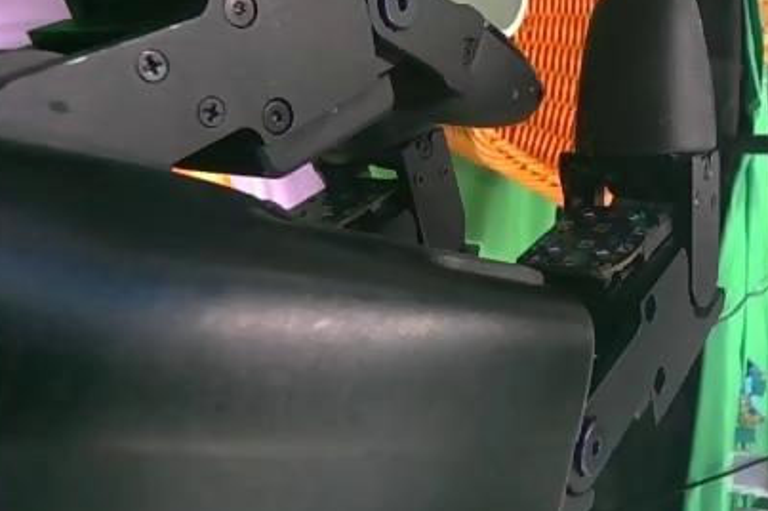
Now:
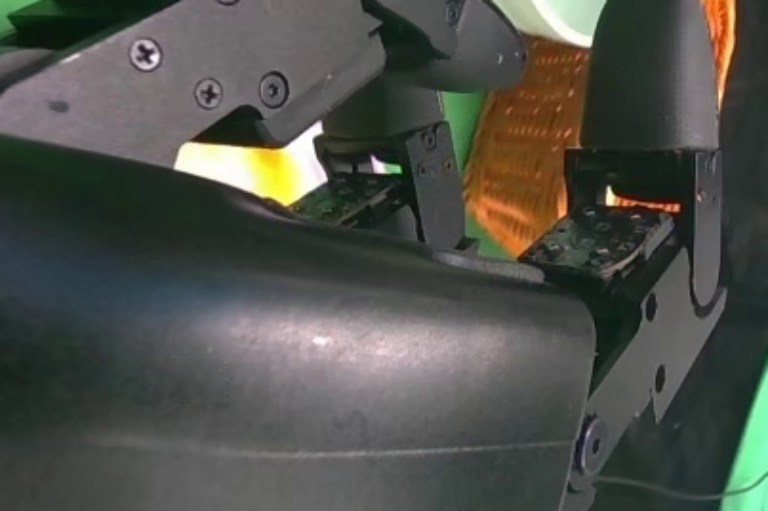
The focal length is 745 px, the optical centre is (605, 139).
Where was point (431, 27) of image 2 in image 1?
moved
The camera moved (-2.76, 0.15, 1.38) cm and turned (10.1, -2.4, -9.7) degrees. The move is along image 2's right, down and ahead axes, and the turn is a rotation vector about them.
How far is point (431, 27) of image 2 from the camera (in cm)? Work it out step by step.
Same point in image 1: it moved, so can't triangulate
Depth ≈ 13.1 cm
